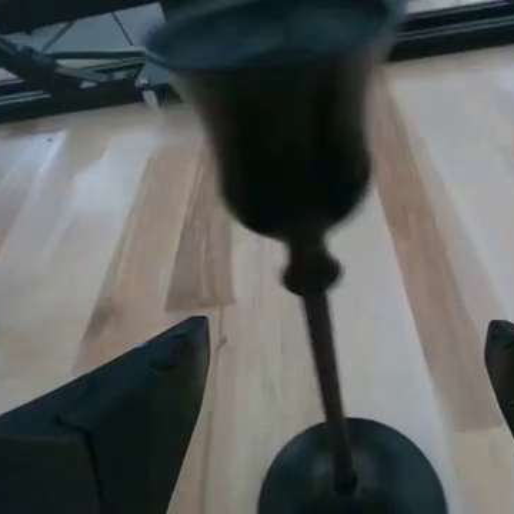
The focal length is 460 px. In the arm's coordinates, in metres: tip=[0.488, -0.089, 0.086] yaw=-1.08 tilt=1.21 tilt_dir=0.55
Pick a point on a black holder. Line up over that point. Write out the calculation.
Black holder: pixel (269, 62)
Where the gripper would land: (351, 337)
Error right in the picture ≈ -0.006 m
Error up in the picture ≈ -0.013 m, after correcting for the viewing angle (in raw pixels, the point is above the landing spot)
Picture right, in the arm's axes = (cos(yaw), sin(yaw)) = (cos(-1.08), sin(-1.08)) = (0.471, -0.882)
Picture up, in the arm's axes = (-sin(yaw), cos(yaw)) = (0.882, 0.471)
Move = error right * picture right + error up * picture up = -0.006 * (0.471, -0.882) + (-0.013) * (0.882, 0.471) = (-0.014, -0.001) m
Goal = tip + move = (0.488, -0.089) + (-0.014, -0.001) = (0.474, -0.090) m
Distance to move = sqrt((-0.014)^2 + (-0.001)^2) = 0.014 m
Lined up already (within 0.02 m)? 0.014 < 0.02, so yes
